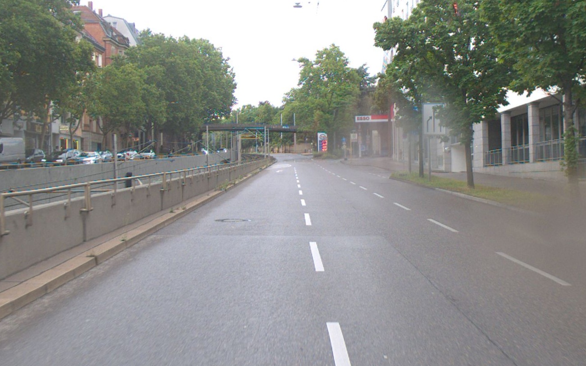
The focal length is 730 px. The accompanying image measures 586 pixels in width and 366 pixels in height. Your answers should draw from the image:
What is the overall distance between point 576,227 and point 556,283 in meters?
7.35

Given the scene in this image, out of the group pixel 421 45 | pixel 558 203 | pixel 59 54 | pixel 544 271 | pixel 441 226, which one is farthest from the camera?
pixel 59 54

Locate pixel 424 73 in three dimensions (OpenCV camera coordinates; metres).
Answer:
(5.98, -4.77, 32.92)

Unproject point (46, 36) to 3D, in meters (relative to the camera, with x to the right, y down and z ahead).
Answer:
(-20.67, -11.73, 61.96)

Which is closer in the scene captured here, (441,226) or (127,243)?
(127,243)

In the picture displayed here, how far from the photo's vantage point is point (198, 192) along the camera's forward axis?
971 inches

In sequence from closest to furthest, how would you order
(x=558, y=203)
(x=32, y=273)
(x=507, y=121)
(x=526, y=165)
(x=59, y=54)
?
(x=32, y=273) < (x=558, y=203) < (x=526, y=165) < (x=507, y=121) < (x=59, y=54)

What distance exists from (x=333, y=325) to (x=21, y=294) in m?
3.19

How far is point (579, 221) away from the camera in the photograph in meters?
16.0

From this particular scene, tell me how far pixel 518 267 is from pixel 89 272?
576 centimetres

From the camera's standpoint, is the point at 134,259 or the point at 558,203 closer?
the point at 134,259

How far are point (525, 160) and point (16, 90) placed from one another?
136 ft

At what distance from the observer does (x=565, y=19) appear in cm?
1736

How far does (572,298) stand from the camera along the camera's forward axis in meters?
8.04

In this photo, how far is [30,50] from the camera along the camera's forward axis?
60.9 m

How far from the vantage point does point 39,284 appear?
8.04 m

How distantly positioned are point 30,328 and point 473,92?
1005 inches

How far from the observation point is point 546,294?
8203 millimetres

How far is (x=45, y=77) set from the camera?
2554 inches

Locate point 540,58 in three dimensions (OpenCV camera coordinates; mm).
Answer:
(6699, -3211, 19322)

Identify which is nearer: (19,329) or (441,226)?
(19,329)

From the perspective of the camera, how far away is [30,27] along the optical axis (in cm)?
6074

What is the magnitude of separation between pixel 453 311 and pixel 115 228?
7.78m
